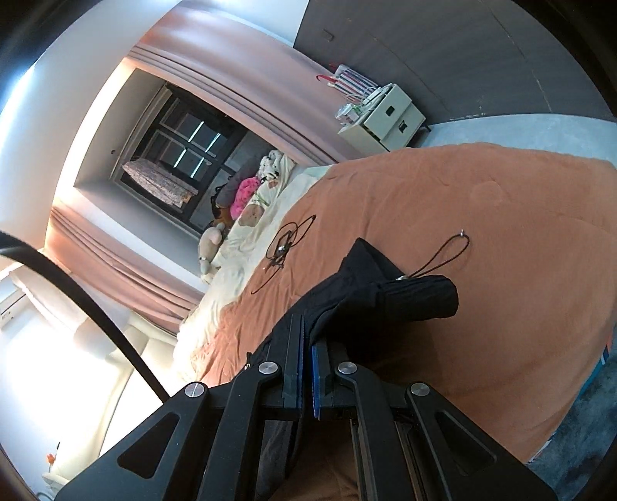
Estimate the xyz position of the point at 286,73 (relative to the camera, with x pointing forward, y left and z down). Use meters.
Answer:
(1.281, 0.123, -1.240)

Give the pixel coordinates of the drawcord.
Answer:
[447,256]

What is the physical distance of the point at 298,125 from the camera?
139.5 centimetres

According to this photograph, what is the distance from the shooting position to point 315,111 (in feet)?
4.533

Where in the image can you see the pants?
(386, 300)

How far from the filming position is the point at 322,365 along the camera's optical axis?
81 millimetres

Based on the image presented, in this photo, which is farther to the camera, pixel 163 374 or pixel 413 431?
pixel 163 374

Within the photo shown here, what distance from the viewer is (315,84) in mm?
1334

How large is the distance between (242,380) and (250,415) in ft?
0.052

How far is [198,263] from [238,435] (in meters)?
2.007

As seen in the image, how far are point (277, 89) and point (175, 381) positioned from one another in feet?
6.156

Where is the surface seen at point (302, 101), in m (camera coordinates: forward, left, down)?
(1.353, 0.014, -1.018)

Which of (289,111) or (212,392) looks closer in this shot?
(212,392)

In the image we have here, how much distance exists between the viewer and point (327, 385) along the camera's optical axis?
0.072 meters

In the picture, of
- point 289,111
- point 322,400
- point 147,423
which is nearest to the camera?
point 147,423

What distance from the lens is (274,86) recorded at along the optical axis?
4.224ft

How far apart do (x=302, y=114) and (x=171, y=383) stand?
1.828 m

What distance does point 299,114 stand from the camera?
1.374 metres

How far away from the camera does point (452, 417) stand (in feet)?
0.161
